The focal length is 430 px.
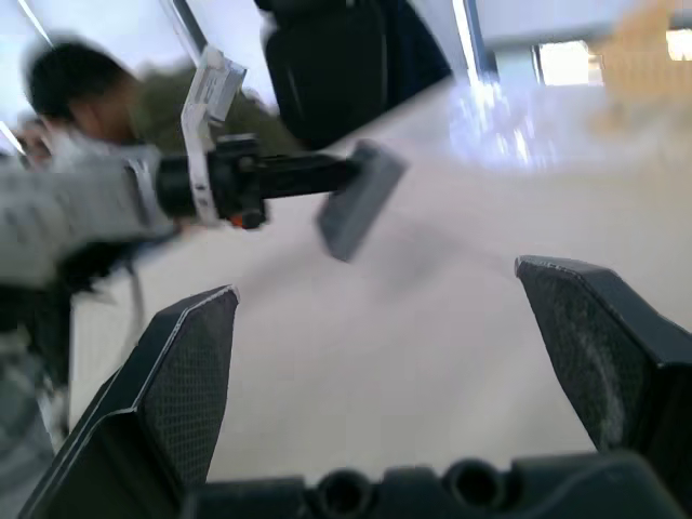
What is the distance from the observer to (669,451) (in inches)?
2.32

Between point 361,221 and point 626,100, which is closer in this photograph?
point 361,221

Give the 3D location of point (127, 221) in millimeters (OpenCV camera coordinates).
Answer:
(-153, -25, 291)

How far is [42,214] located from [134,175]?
0.064 m

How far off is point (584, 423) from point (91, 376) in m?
0.444

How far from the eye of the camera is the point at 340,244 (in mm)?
301

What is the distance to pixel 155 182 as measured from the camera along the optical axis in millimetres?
286

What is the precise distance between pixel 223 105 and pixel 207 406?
24.8 centimetres

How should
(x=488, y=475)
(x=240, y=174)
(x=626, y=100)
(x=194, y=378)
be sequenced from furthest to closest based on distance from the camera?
(x=626, y=100) > (x=240, y=174) > (x=194, y=378) > (x=488, y=475)

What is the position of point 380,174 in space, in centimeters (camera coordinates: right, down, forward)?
(2.3, -5.6, 28.9)

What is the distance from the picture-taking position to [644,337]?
61 millimetres

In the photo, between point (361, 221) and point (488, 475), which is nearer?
point (488, 475)

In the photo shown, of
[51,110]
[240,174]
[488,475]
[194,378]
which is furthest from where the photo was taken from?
[51,110]

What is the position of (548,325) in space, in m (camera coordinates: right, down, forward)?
(0.043, 0.015, 0.088)

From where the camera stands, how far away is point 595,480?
0.047 meters

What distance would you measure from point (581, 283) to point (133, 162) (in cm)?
29.2

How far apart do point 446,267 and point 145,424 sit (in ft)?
1.128

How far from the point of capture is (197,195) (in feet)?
0.930

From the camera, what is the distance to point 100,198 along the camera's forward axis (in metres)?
0.281

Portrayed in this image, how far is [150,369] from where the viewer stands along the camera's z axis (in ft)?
0.211

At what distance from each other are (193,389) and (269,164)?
0.236 metres

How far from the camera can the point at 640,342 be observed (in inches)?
2.39

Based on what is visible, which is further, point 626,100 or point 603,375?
point 626,100
